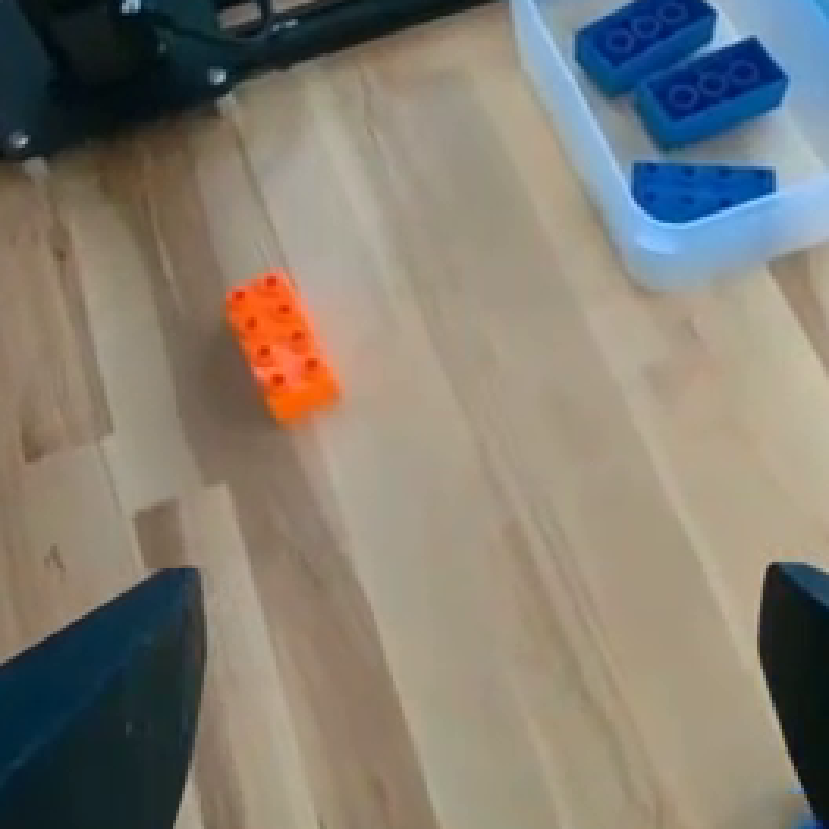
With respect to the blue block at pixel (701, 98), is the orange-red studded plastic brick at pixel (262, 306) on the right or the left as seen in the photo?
left
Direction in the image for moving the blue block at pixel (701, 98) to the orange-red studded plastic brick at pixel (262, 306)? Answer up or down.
down
